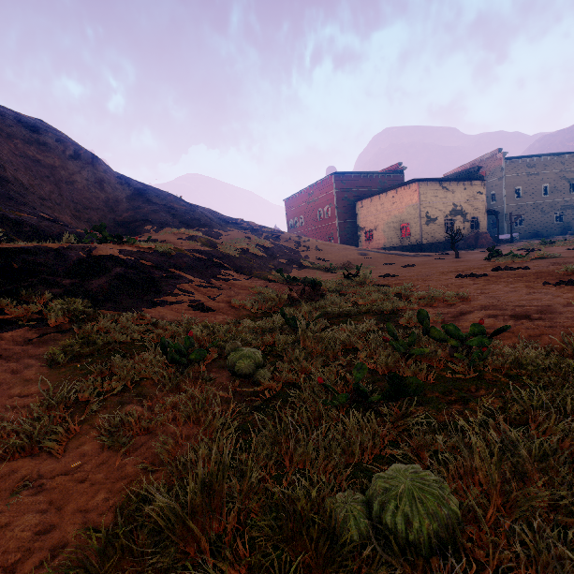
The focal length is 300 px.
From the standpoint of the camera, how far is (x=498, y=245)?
29.1 m

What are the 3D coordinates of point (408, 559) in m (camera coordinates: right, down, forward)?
(0.42, 0.93, 1.02)

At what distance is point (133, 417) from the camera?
214 cm

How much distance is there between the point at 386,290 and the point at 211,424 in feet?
19.2

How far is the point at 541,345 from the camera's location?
114 inches

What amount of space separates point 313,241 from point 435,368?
74.7ft

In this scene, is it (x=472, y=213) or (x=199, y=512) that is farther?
(x=472, y=213)

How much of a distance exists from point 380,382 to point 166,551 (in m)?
1.84

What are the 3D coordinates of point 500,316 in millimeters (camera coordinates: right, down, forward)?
(2884, 407, 4040)

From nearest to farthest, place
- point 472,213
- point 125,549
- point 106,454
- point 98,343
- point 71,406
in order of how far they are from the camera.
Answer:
point 125,549, point 106,454, point 71,406, point 98,343, point 472,213

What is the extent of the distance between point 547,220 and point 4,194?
56.9 meters

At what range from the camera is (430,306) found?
17.1 ft

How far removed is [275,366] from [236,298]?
12.7 feet

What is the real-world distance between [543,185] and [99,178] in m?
53.5

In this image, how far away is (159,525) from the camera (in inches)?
46.8

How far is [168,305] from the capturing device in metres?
5.32

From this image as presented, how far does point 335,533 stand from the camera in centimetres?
109

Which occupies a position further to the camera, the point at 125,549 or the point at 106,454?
the point at 106,454

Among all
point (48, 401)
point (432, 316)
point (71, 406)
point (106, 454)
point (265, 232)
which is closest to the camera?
point (106, 454)

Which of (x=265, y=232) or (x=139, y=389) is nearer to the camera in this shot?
(x=139, y=389)

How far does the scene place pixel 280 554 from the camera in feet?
3.66

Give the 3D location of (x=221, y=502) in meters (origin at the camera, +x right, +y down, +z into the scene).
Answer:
(-0.28, 0.91, 1.27)

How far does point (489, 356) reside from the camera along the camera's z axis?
8.37 feet
